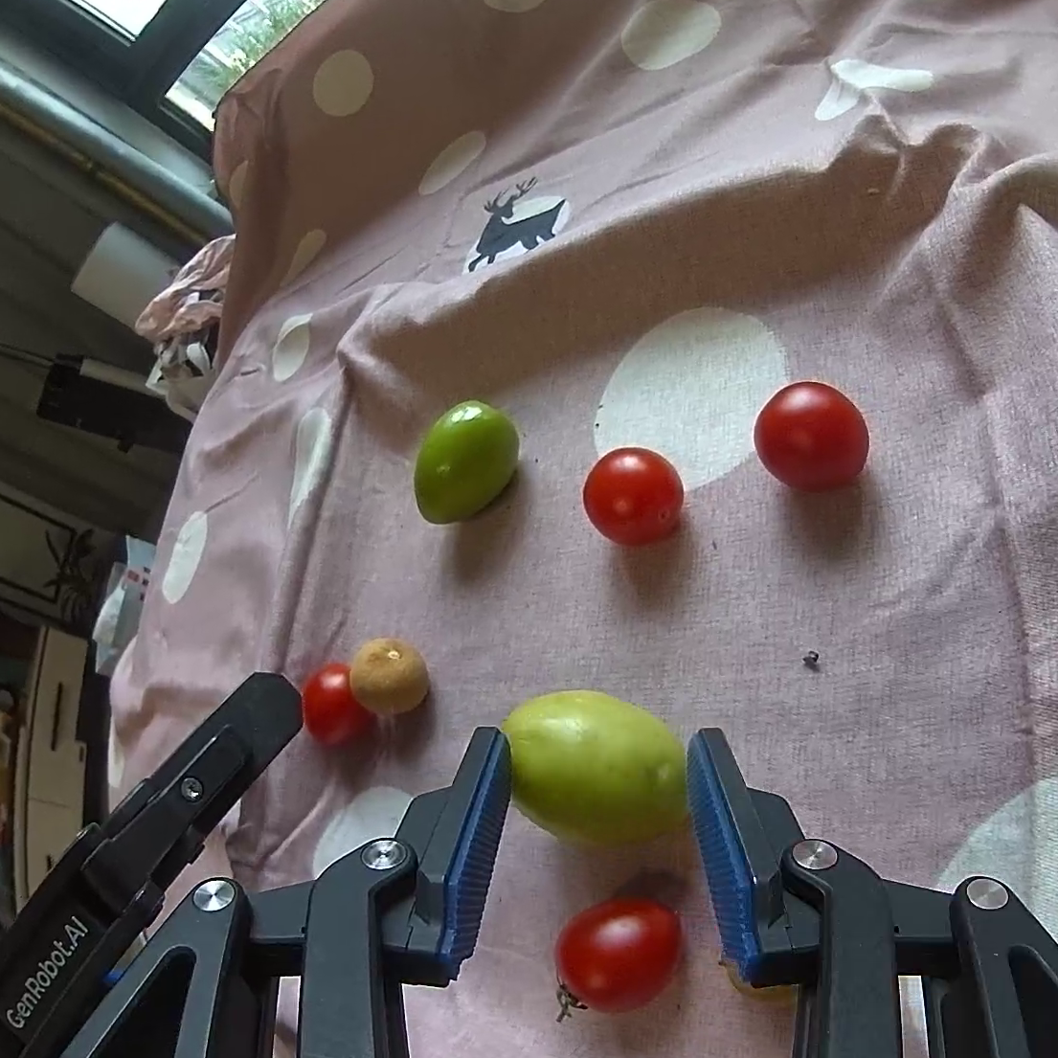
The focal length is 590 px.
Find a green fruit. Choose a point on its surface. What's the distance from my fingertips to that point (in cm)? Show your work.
Where the fingertips would meet: pixel (609, 756), depth ≈ 12.9 cm
Green fruit: pixel (598, 772), depth ≈ 11.8 cm
Forward = object depth - fingertip depth = 11.8 - 12.9 = -1.1 cm
Right of the fingertips ≈ -0.2 cm
Down from the fingertips ≈ 0.0 cm
Distance = √(forward² + right² + down²) = √((-1.1)² + (-0.2)² + 0.0²) = 1.1 cm
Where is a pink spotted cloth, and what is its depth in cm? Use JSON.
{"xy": [971, 189], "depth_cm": 11.3}
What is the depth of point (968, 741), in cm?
10.5
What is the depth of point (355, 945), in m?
0.057
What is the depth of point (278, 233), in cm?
45.3
